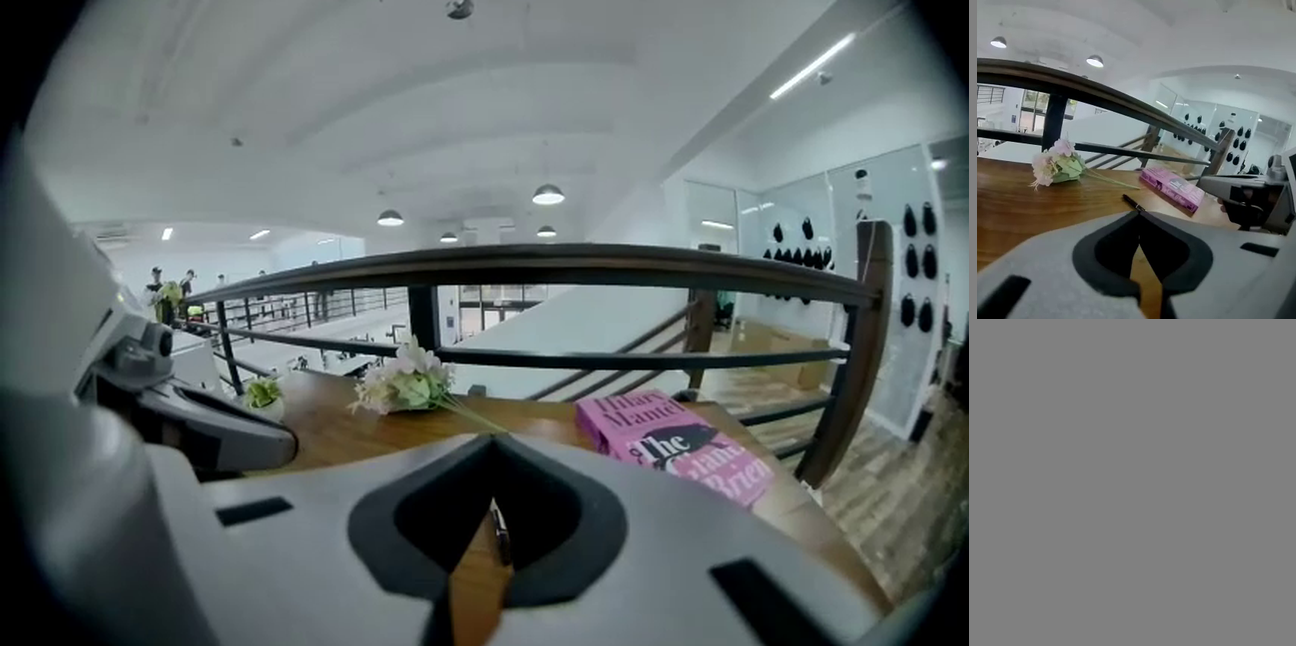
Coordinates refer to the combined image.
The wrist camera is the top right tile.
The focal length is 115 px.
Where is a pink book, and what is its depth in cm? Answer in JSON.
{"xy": [1172, 189], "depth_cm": 38.0}
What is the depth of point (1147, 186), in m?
0.411
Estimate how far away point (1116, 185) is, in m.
0.350
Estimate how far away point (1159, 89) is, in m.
3.446
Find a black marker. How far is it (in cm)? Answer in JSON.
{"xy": [1134, 203], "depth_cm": 28.7}
